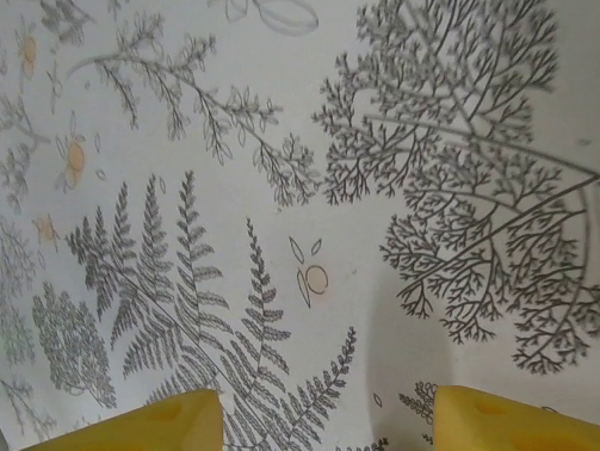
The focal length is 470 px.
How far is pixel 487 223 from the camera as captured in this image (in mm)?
93

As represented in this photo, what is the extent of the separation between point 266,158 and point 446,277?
2.29 inches

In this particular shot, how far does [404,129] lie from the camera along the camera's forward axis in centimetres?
10.2

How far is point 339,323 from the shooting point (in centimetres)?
11.9

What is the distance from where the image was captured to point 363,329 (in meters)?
0.114

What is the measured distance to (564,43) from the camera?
8.1 centimetres

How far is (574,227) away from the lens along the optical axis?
0.083 meters

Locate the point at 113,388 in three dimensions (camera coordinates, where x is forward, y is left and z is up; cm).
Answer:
(19.3, 7.6, -6.7)

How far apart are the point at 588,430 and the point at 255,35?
116mm

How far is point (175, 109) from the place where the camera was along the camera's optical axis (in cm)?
15.1

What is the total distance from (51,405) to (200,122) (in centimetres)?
17.7

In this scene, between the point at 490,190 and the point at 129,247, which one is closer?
the point at 490,190

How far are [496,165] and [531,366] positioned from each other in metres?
0.041

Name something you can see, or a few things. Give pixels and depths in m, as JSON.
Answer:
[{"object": "table", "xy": [438, 90], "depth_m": 0.097}]

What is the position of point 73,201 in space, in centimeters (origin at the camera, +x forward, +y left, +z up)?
(19.8, 9.4, 1.0)

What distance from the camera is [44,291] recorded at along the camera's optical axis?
225mm

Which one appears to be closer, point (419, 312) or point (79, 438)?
point (79, 438)

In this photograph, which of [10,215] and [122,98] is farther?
[10,215]
